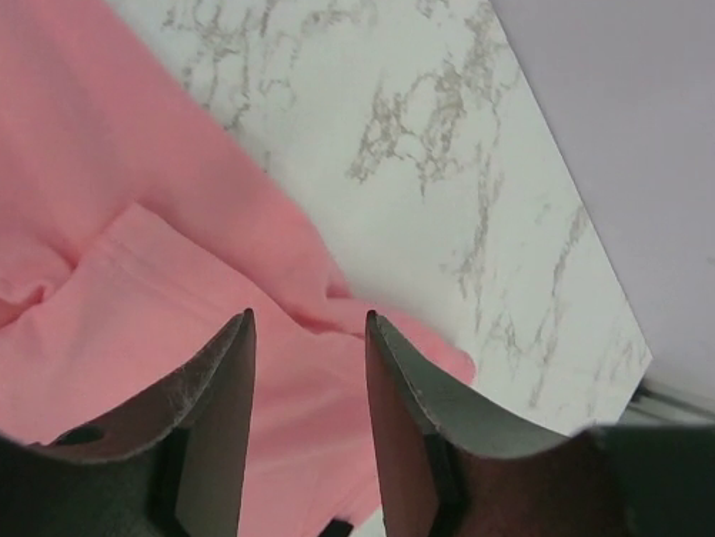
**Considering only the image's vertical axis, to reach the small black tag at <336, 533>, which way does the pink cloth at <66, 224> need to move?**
down

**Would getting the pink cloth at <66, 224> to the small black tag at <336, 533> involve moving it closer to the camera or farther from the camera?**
farther

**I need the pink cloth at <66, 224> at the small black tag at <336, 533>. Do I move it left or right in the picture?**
right

